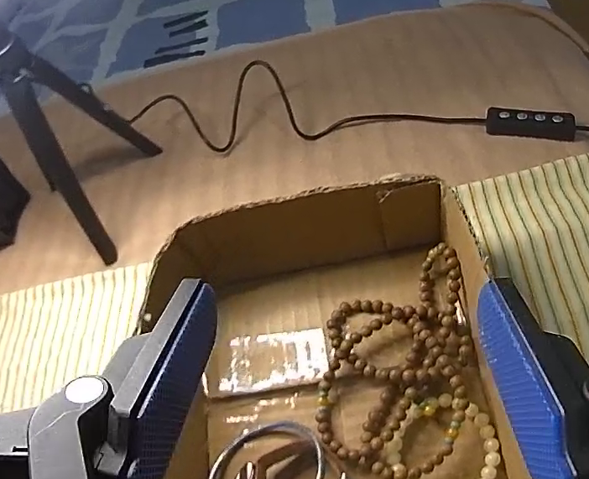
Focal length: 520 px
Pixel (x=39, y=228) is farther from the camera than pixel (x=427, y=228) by 13 cm.
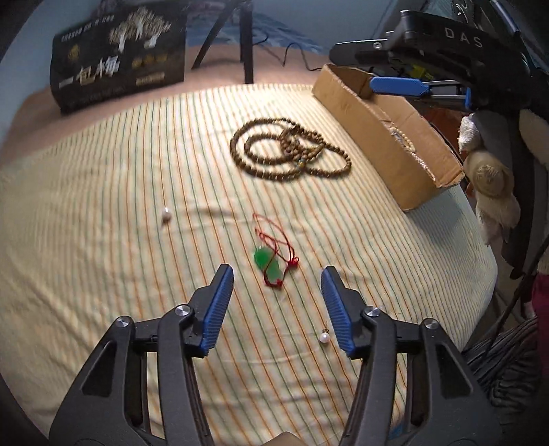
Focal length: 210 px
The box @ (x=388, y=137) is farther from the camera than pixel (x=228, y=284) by 11 cm.
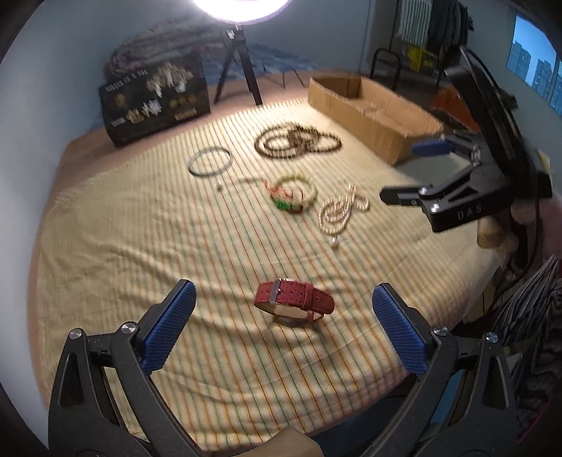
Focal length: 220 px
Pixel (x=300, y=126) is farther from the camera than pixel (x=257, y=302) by 20 cm.
